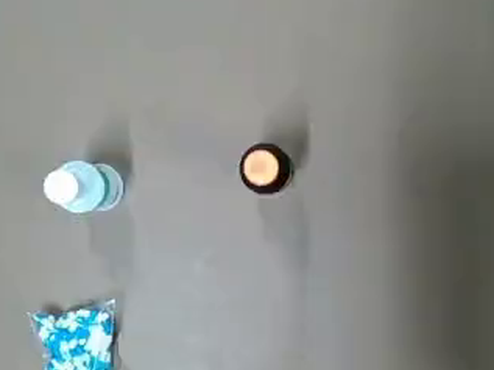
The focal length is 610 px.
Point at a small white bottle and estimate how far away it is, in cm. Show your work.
Location: (80, 186)
Opposite edges: (84, 161), (84, 213)
Span in the image = 213 - 161 = 52 px
Physical span: about 4.6 cm
Depth = focal length * physical span / span in the image = 610 * 4.6 / 52 = 54.0 cm
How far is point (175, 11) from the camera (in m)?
0.584
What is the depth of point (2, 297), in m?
0.617
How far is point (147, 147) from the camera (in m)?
0.598
